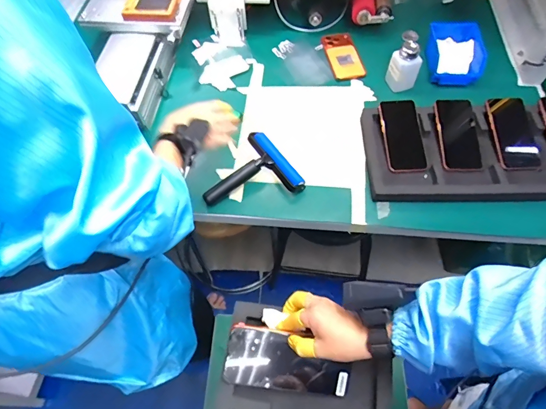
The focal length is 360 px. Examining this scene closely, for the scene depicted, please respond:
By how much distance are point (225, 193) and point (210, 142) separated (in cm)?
11.0

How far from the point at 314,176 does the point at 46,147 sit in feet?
2.279

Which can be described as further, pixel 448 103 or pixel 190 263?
pixel 190 263

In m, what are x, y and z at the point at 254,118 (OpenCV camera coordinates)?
(-0.044, -0.206, 0.851)

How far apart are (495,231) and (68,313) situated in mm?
692

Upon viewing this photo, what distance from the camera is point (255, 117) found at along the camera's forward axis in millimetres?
854

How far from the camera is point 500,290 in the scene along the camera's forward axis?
0.334 m

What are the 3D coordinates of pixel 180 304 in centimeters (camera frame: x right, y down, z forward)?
(-17.2, 18.6, 67.0)

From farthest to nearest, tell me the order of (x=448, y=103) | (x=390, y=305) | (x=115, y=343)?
(x=448, y=103), (x=115, y=343), (x=390, y=305)

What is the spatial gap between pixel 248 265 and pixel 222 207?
2.291ft

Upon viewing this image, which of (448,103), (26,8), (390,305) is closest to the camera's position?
(26,8)

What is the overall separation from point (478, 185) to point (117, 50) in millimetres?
841

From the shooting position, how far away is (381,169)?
2.275ft

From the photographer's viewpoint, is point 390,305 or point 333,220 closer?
point 390,305

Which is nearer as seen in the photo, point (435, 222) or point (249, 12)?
point (435, 222)

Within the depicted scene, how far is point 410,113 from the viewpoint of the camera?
2.440 ft

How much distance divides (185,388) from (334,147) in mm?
908

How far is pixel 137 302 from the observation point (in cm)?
52.7

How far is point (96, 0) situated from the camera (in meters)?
0.849

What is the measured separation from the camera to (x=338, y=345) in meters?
0.414

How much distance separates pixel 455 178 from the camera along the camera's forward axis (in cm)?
68.9

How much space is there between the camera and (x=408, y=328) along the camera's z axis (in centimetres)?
38.1

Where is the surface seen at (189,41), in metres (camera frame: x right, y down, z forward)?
(-0.210, -0.411, 0.901)
